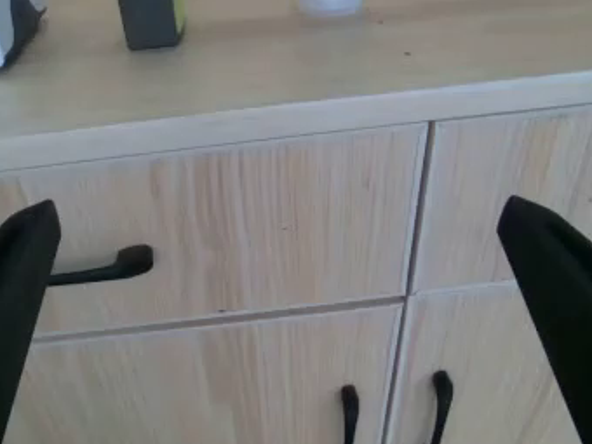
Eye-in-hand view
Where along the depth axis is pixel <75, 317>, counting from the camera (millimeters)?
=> 377 mm
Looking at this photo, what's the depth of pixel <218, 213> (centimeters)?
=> 33.7 cm
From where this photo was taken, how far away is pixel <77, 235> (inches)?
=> 13.0 in
